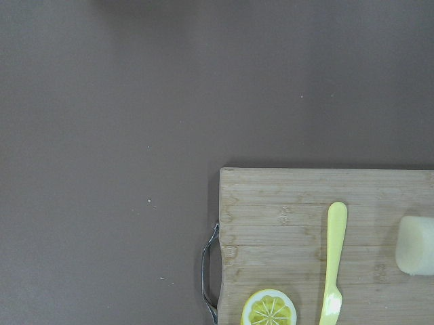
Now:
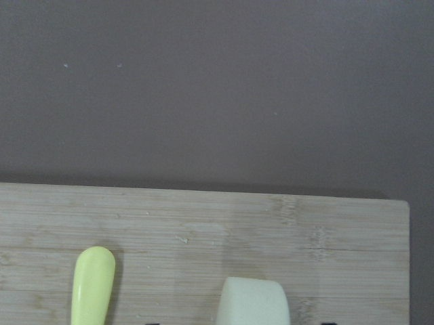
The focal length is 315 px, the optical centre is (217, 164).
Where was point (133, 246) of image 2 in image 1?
[353, 201]
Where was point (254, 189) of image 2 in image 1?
[409, 167]
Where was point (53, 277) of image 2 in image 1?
[313, 218]
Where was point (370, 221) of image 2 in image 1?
out of view
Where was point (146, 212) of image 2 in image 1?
[359, 182]
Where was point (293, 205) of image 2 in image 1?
out of view
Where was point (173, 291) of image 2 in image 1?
[374, 224]
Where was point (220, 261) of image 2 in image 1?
[398, 208]
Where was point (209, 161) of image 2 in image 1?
[384, 151]
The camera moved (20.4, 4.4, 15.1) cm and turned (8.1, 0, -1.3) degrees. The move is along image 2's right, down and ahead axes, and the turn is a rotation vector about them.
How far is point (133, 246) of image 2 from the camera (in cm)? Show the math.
Match in image 1: (353, 201)
Lens distortion: small
Without the rotation = (353, 201) rotated by (-8.1, 0, 1.3) degrees = (355, 250)
Parallax in x = 355 − 133 = 222 px
Pixels from centre = 355 − 217 = 138 px
Depth = (focal length × move right − pixels from centre × move ahead) / parallax = (315 × 20.4 − 138 × 15.1) / 222 = (6426 − 2083.8) / 222 = 4342.2 / 222 = 19.6 cm
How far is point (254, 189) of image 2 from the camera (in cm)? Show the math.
Match in image 1: (409, 167)
Lens distortion: small
Without the rotation = (409, 167) rotated by (-8.1, 0, 1.3) degrees = (411, 216)
Parallax in x = 411 − 254 = 157 px
Pixels from centre = 411 − 217 = 194 px
Depth = (focal length × move right − pixels from centre × move ahead) / parallax = (315 × 20.4 − 194 × 15.1) / 157 = (6426 − 2929.4) / 157 = 3496.6 / 157 = 22.3 cm
